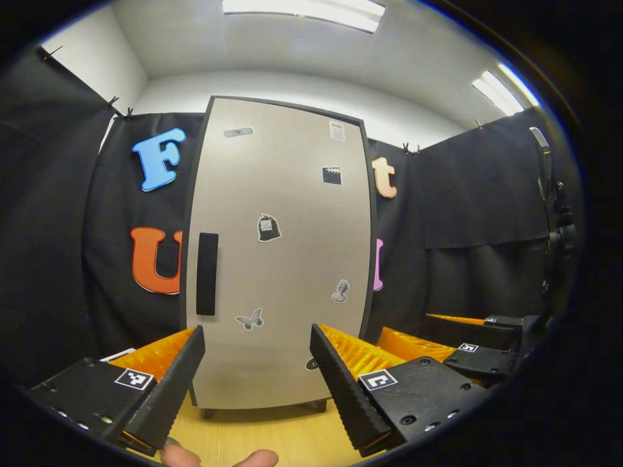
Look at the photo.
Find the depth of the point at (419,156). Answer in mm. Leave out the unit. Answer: 1183
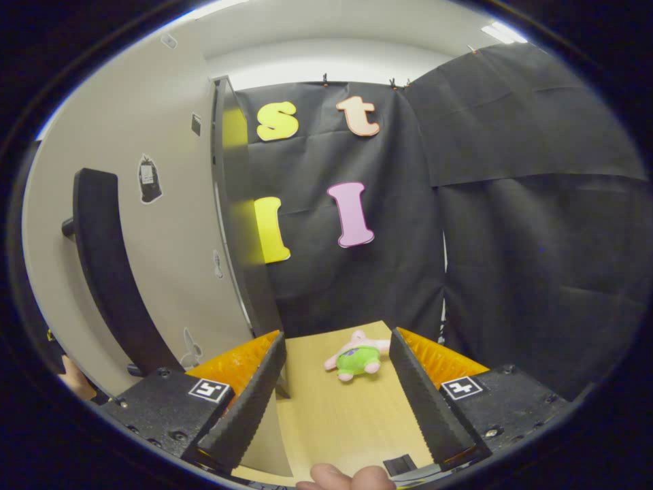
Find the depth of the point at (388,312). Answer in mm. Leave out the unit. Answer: 962
